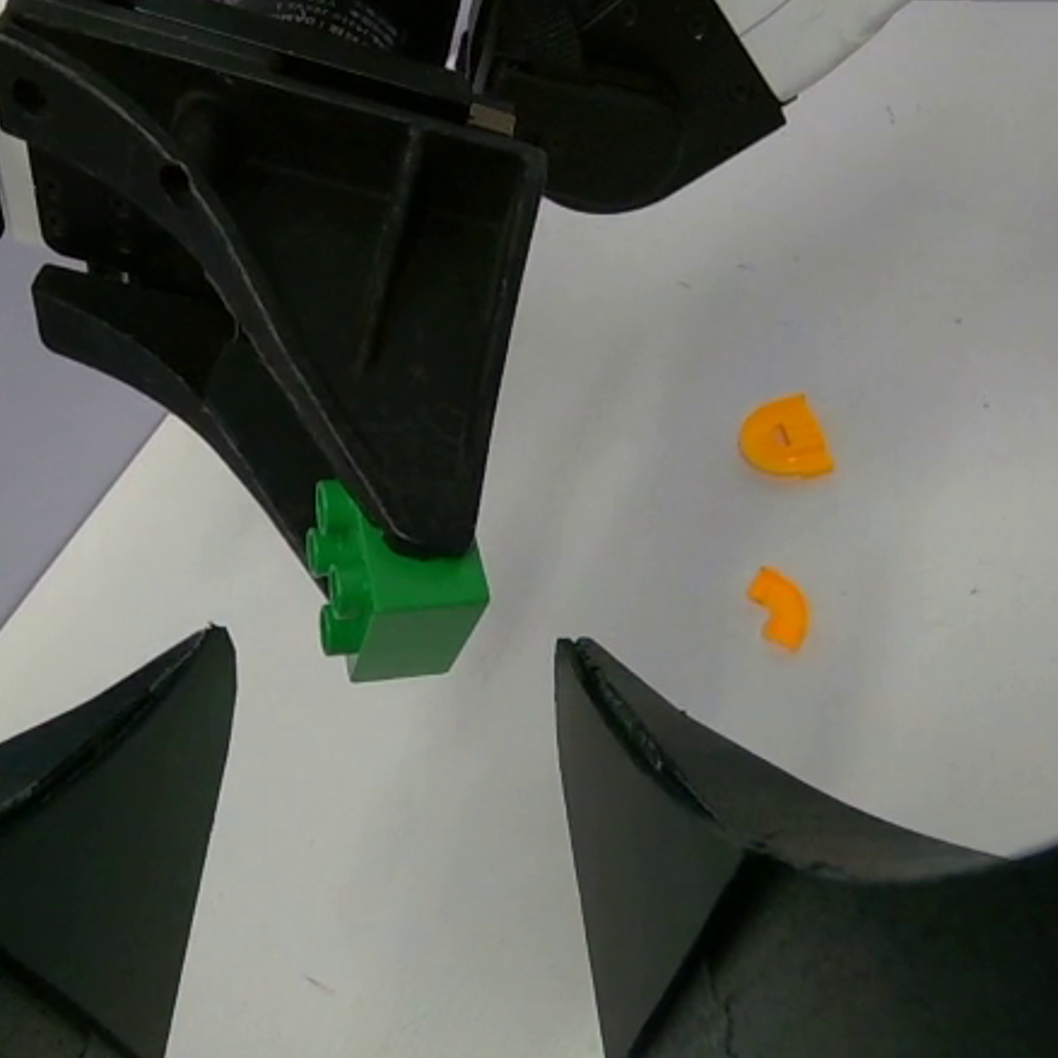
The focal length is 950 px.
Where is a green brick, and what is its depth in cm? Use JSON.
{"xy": [403, 606], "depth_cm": 14.9}
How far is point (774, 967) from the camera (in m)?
0.06
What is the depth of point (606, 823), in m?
0.11
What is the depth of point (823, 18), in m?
0.22
